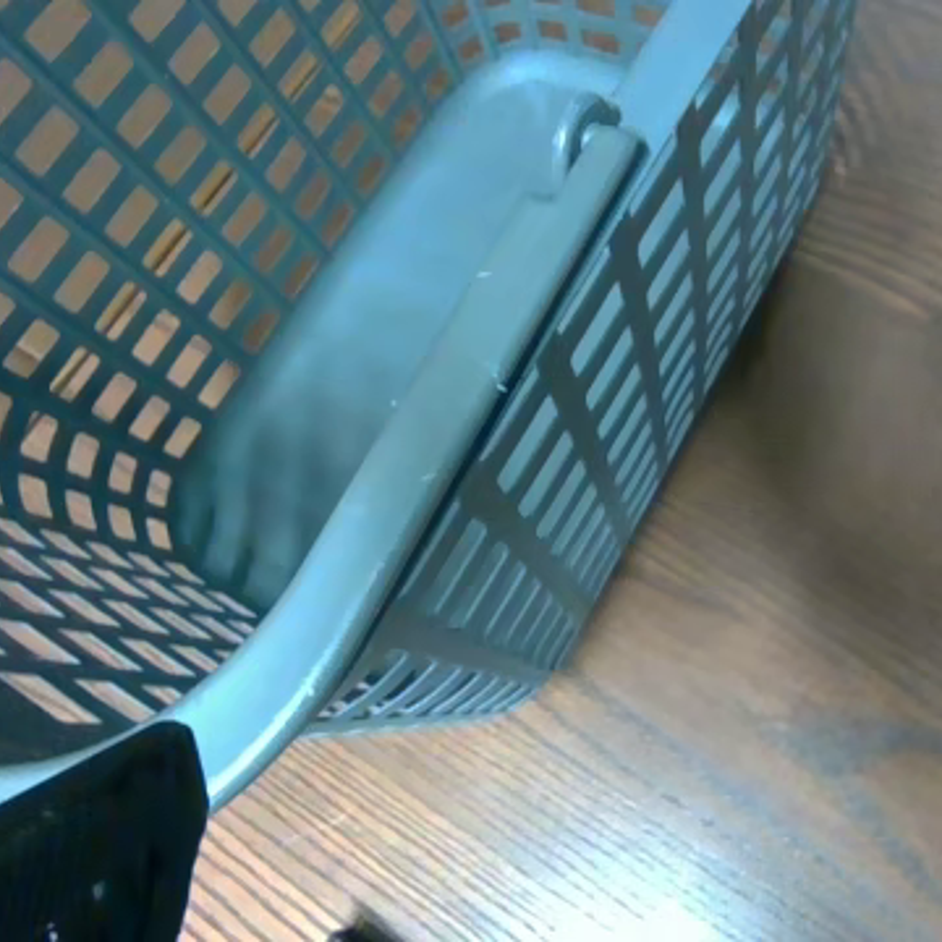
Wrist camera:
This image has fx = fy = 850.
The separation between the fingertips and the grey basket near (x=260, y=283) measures 411 mm.
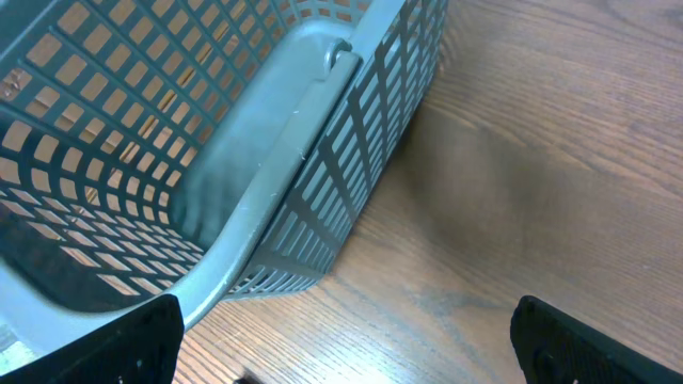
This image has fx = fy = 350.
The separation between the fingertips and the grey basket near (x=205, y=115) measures 412 mm.
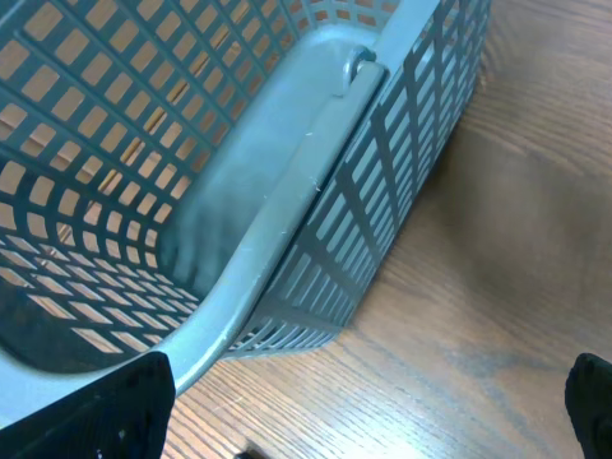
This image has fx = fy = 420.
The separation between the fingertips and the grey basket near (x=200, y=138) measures 411 mm.
